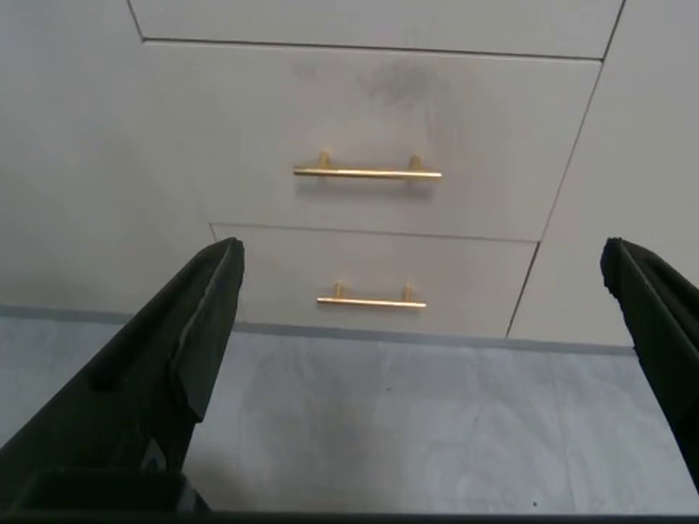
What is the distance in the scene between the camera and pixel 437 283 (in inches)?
27.08

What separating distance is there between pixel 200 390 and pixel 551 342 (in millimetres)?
785

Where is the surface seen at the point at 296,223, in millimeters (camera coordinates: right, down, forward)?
(-67, -50, 619)

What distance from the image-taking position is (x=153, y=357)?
0.091m

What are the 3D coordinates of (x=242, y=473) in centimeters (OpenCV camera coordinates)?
(-14.8, 29.5, 67.5)

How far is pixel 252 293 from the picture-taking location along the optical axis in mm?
751

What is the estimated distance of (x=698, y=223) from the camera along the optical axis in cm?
55.1

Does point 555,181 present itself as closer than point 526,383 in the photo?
Yes

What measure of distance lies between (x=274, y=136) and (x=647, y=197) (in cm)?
43.2

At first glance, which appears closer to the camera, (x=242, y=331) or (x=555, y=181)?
(x=555, y=181)

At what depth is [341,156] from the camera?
20.69 inches

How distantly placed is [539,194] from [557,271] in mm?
154

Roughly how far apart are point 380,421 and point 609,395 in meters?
0.365

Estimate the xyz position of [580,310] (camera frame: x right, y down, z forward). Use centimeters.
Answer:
(35.7, 7.5, 70.4)

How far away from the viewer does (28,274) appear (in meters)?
0.771

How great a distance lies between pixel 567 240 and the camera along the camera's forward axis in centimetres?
59.1

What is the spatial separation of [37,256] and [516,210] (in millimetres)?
682

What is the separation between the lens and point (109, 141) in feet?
1.796

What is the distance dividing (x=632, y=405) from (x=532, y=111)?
518 mm

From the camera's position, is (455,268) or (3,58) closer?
(3,58)

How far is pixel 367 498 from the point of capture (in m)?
0.646
